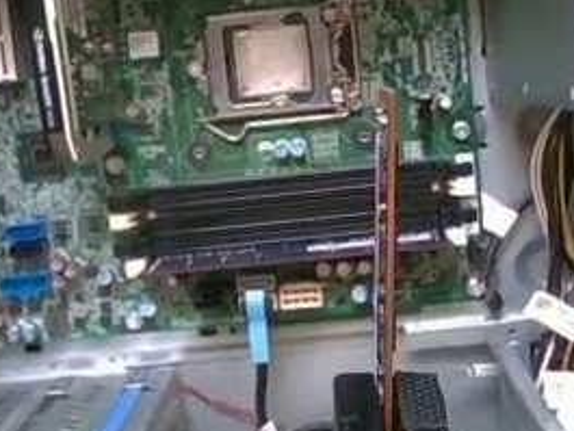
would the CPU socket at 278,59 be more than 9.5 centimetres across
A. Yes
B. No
B.

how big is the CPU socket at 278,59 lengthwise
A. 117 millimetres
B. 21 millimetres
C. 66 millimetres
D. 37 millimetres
C.

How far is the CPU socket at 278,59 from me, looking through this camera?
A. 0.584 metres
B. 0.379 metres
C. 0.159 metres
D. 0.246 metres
B.

